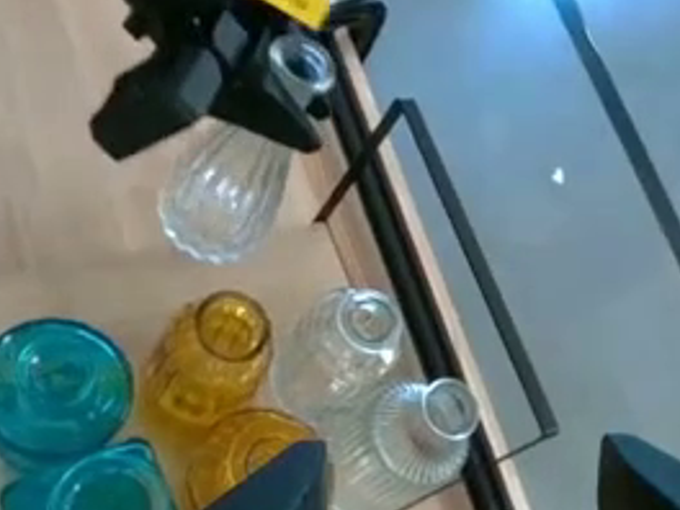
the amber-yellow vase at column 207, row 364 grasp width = 53 millimetres
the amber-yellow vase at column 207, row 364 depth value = 393 millimetres
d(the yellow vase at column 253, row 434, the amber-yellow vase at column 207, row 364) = 39 millimetres
